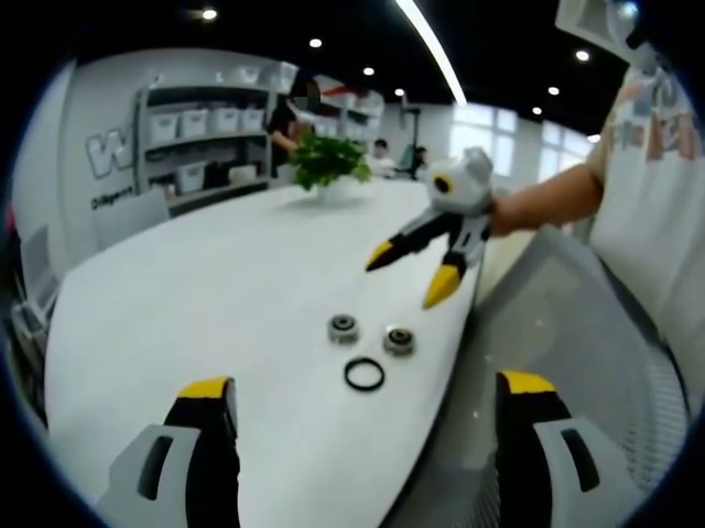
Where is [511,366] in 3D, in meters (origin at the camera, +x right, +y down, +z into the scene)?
(0.172, 0.111, 0.210)

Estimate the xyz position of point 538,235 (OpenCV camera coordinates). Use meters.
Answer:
(0.249, -0.047, 0.259)

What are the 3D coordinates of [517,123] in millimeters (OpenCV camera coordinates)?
(3178, -2976, 3283)

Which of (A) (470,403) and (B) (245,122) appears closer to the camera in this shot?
(A) (470,403)

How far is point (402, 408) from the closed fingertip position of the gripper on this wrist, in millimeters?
134

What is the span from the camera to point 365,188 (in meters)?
1.324

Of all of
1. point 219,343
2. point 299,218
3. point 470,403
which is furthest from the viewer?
point 299,218

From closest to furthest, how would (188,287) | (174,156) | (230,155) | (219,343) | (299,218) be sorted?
(219,343) → (188,287) → (299,218) → (174,156) → (230,155)

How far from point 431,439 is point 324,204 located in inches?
35.95

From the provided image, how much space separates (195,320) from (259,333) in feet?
0.406

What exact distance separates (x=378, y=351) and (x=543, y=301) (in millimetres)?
217

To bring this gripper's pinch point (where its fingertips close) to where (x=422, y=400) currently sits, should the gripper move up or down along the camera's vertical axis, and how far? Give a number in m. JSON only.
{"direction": "down", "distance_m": 0.083}

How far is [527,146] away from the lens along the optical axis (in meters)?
3.366

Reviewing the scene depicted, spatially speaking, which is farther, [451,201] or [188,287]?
[188,287]

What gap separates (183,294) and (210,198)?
2.448 meters

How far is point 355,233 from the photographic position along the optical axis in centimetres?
64.6

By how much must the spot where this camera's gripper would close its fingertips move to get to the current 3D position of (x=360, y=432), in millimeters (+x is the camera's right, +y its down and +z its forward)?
(-4, 98, 70)

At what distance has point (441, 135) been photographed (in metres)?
4.120

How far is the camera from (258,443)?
0.161m

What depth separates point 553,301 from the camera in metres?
0.196

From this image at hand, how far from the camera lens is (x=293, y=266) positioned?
18.28 inches

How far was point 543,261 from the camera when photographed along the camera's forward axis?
0.793 feet

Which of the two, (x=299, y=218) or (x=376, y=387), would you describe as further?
(x=299, y=218)

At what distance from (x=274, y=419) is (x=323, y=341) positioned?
125 millimetres

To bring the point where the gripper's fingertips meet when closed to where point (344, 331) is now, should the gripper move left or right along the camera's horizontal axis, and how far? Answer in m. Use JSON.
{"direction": "left", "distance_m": 0.025}

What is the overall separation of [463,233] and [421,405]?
195mm

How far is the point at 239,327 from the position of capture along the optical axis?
0.988 feet
